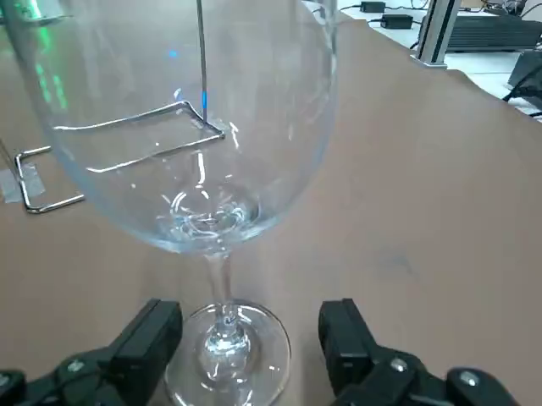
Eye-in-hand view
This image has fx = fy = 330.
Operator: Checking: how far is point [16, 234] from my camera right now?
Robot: From the look of it, point [16, 234] is 9.9 in from the camera.
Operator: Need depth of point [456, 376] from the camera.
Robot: Along the camera's viewing axis, point [456, 376] is 3.4 in out.
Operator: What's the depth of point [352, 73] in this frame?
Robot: From the look of it, point [352, 73] is 23.4 in from the camera.
